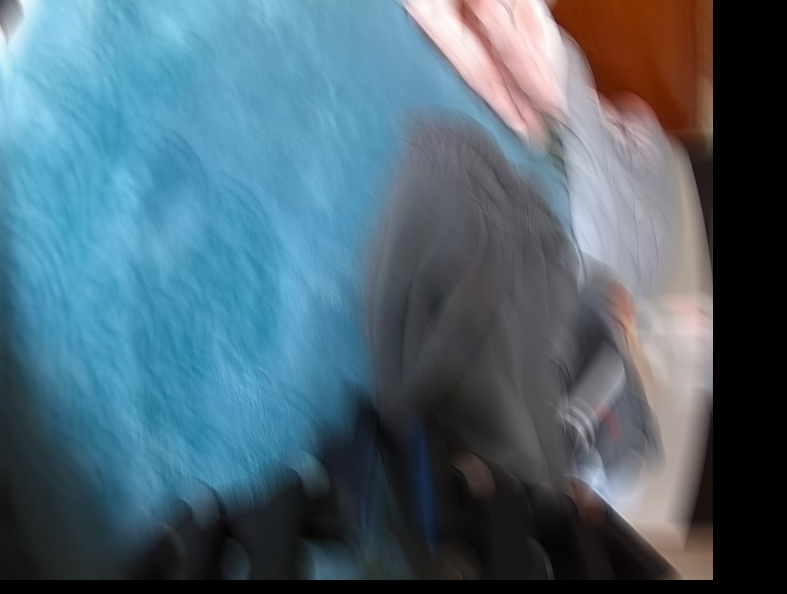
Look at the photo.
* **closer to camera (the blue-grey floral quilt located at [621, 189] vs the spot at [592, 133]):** spot at [592, 133]
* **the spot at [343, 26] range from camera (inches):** 6.7
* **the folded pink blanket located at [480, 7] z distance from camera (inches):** 8.2
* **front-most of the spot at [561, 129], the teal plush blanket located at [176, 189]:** teal plush blanket located at [176, 189]
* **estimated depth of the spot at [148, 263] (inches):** 4.0
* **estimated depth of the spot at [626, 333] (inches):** 22.3
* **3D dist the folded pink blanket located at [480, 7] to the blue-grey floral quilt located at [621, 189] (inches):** 32.5
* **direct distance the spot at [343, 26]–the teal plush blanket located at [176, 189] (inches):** 5.7
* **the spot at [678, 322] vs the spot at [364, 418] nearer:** spot at [364, 418]
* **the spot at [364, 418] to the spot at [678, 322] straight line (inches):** 71.4
